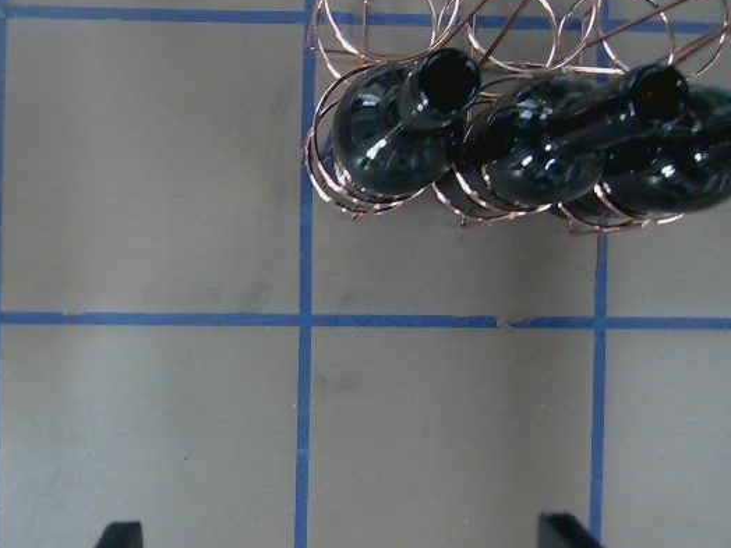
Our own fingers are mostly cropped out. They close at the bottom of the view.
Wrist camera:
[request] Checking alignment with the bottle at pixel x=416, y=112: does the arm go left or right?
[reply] right
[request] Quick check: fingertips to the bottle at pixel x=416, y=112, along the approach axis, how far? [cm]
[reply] roughly 12.3 cm
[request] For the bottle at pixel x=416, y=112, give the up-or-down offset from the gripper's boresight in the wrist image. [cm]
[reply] up: 12.4 cm
